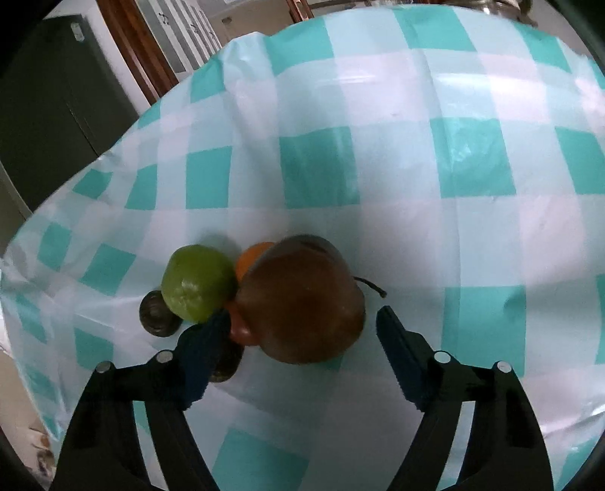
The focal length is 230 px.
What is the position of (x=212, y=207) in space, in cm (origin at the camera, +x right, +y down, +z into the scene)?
(-8.4, -4.0, 20.1)

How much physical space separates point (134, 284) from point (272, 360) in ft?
0.521

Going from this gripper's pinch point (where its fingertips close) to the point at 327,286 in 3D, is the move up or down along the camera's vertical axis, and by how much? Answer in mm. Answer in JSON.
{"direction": "up", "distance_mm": 22}

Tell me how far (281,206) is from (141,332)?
0.188 meters

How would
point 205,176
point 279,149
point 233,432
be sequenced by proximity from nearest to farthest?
point 233,432, point 279,149, point 205,176

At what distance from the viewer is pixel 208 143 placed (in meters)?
0.192

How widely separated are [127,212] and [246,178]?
18.1 centimetres

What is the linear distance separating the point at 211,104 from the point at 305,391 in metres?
0.249

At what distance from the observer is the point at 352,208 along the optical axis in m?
0.162

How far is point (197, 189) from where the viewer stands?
205mm

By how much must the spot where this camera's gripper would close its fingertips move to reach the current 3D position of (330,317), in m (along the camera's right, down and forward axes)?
(0.010, -0.009, -0.037)

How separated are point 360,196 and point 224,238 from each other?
12.0 centimetres

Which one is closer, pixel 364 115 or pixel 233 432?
pixel 233 432

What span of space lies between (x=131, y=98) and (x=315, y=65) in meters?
1.134

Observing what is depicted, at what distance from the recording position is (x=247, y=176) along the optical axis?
0.602ft

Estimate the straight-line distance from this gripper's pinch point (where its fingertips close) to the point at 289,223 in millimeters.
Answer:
76

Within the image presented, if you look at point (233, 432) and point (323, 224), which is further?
point (323, 224)

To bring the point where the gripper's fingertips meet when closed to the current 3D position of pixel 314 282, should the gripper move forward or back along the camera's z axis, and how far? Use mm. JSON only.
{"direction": "back", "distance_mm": 37}

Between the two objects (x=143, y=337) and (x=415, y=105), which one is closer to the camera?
(x=415, y=105)

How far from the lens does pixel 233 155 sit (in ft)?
0.608

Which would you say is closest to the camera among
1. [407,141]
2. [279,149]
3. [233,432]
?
[233,432]

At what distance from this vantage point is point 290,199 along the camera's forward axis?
6.84 inches

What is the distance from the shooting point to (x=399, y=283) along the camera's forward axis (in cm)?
13.8

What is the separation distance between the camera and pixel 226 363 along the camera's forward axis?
134mm

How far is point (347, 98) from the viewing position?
13.9 centimetres

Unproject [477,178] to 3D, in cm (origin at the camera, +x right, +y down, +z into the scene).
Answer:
(11.6, -4.8, 11.8)

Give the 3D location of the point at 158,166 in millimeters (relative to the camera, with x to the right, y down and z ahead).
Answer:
(-172, -99, 224)
